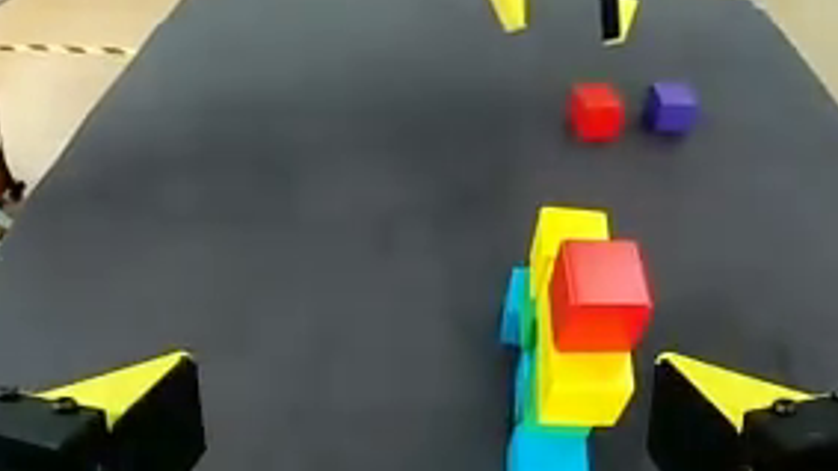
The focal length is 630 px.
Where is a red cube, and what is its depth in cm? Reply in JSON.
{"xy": [596, 285], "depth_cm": 20.6}
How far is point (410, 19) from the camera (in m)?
0.605
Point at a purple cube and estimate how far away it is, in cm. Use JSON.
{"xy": [670, 99], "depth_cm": 47.2}
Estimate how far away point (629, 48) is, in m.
0.591
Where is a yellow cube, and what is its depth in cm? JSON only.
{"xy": [584, 389], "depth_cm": 20.8}
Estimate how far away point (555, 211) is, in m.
0.277
